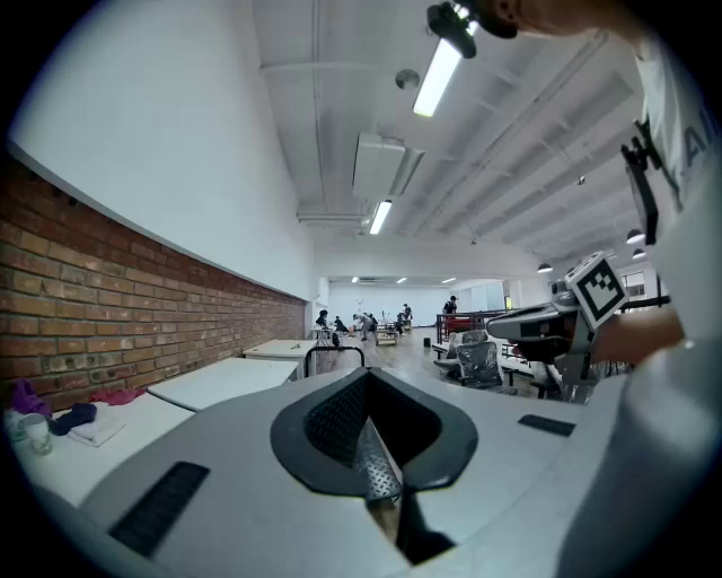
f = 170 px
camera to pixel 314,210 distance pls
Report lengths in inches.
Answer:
124.6
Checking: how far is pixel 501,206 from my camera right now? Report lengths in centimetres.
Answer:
315.0
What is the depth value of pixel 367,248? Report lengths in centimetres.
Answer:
453.3
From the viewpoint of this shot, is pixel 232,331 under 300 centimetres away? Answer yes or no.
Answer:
Yes
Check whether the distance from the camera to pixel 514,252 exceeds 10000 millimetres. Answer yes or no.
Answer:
No
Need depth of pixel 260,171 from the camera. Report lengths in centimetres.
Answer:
129.7
